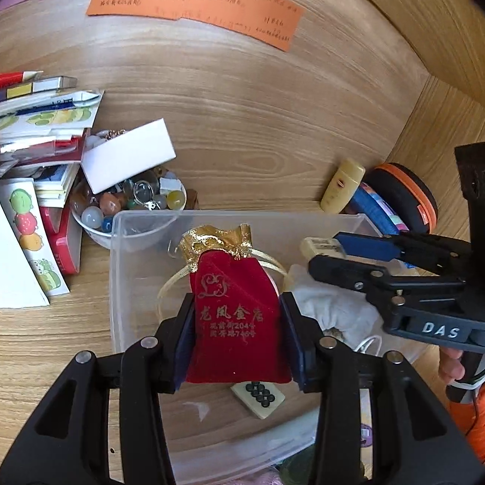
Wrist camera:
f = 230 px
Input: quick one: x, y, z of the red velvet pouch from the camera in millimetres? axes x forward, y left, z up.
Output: (93, 2, -32)
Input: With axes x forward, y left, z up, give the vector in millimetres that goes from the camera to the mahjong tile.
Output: (129, -12, -108)
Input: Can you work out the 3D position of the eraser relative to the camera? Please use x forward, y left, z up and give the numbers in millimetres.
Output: (164, -61, -5)
